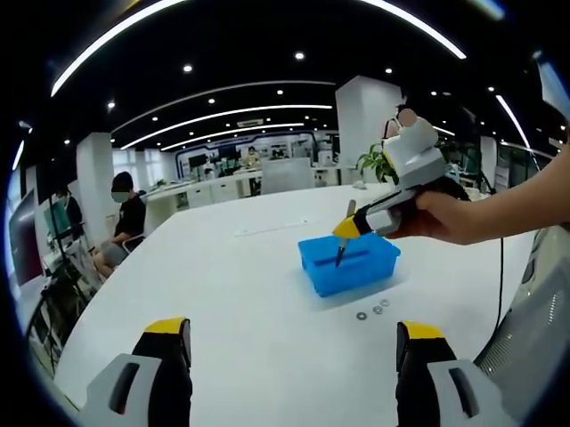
In the real scene, the surface at (137,288) and the surface at (356,76) are separated by 350.6 cm, point to point.
The camera is separated from the surface at (356,76) by 217.7 cm.
Between the surface at (318,257) and the surface at (362,182), the one lying at greater depth is the surface at (362,182).
Seen from the camera, the surface at (356,146) lies at a depth of 284.4 cm.
Looking at the surface at (137,288) and the surface at (344,84), what sits nearer the lens is the surface at (137,288).
The surface at (244,286) sits 35.0 cm from the camera.
